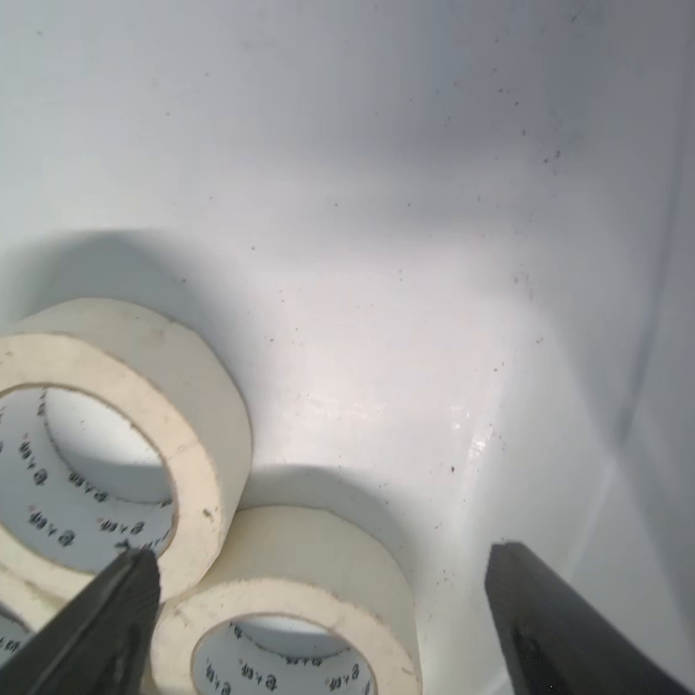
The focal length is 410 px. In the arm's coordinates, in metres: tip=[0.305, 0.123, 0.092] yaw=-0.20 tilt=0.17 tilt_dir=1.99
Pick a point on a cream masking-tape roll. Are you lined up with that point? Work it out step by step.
Cream masking-tape roll: at (98, 370)
Spot straight below the gripper: (334, 421)
Gap right in the image: about -0.075 m
Gap up in the image: about 0.031 m
Image right, in the arm's axes = (cos(yaw), sin(yaw)) = (cos(-0.20), sin(-0.20)) = (0.980, -0.199)
Image up, in the arm's axes = (-sin(yaw), cos(yaw)) = (0.199, 0.980)
Move = gap right * image right + gap up * image up = -0.075 * (0.980, -0.199) + 0.031 * (0.199, 0.980) = (-0.067, 0.045) m
New position = tip + move = (0.305, 0.123) + (-0.067, 0.045) = (0.238, 0.168) m
Distance to move = sqrt((-0.067)^2 + 0.045^2) = 0.081 m
Lined up (within 0.02 m)? 0.081 >= 0.02, so no
